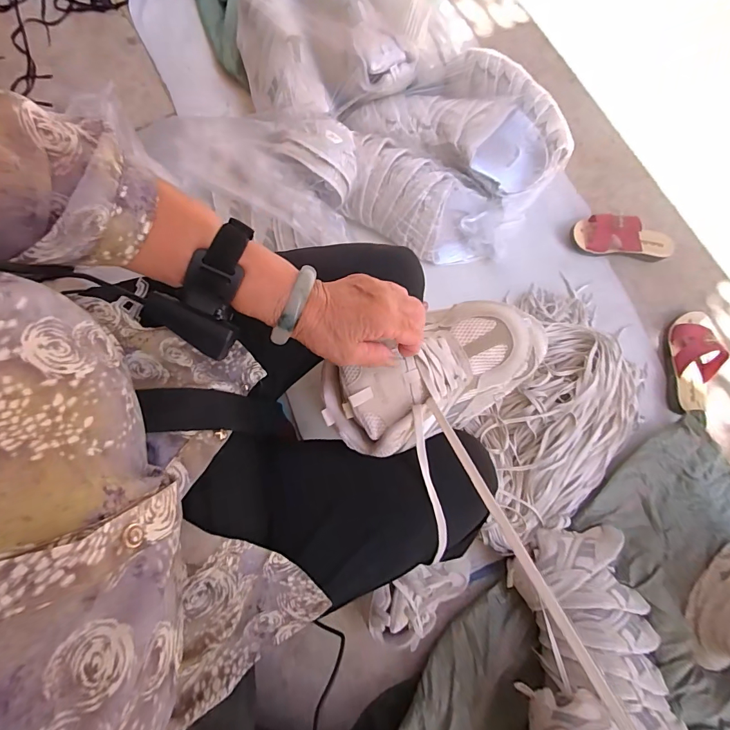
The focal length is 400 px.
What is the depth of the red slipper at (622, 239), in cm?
90.1
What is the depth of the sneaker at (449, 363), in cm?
42.1
